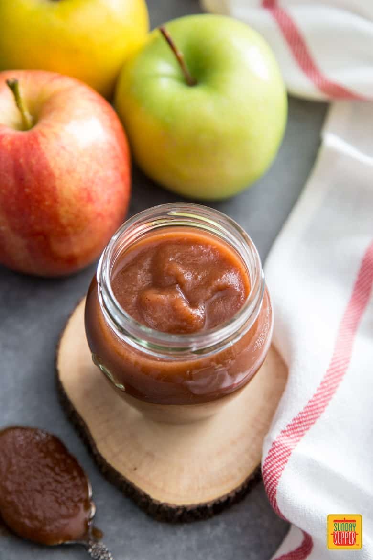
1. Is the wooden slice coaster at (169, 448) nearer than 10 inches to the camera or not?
no
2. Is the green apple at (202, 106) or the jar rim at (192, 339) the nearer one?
jar rim
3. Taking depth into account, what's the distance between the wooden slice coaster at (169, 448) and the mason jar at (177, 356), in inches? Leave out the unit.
2.8
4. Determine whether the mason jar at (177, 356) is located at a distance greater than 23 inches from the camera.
no
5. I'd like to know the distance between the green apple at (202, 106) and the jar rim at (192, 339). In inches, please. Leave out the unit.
5.6
